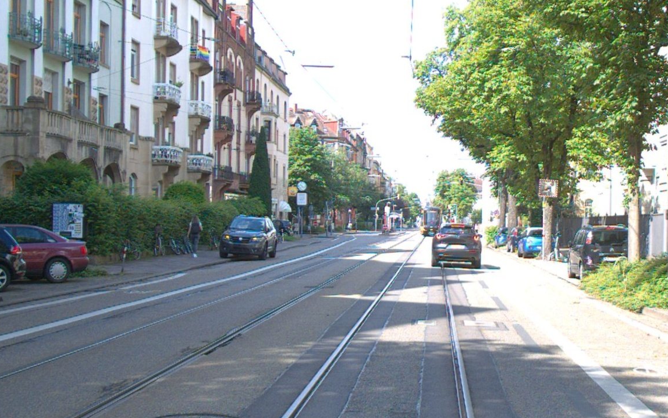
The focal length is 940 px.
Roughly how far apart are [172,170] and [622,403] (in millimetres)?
51905

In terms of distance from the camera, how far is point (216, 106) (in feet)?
244

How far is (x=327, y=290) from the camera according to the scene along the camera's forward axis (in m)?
21.3

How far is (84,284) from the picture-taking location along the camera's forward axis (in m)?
23.8

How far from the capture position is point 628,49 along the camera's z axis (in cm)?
2196

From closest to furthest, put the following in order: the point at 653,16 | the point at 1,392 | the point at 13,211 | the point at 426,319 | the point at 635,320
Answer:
the point at 1,392 < the point at 426,319 < the point at 635,320 < the point at 653,16 < the point at 13,211

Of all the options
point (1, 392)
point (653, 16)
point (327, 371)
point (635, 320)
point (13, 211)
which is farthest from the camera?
point (13, 211)

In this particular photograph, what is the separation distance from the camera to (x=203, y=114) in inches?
2726

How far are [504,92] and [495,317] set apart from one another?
81.6ft

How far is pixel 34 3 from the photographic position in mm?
39512

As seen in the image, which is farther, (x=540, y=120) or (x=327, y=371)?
(x=540, y=120)

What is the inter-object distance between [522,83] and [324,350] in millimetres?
28379

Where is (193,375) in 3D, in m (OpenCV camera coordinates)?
(-1.39, 1.58, 9.52)

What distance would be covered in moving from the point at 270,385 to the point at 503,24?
3362cm

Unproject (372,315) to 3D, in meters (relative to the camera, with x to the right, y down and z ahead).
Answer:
(0.65, 1.72, 15.99)

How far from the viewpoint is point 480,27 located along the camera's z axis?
131 ft

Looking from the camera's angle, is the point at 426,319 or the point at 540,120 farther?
the point at 540,120

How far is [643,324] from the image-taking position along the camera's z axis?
15.5 metres

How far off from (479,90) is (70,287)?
22966mm

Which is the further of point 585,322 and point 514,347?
point 585,322

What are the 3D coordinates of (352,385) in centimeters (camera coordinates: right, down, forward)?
(18, 162, 905)

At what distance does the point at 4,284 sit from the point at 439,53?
42.7 metres

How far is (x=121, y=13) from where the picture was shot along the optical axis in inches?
2016
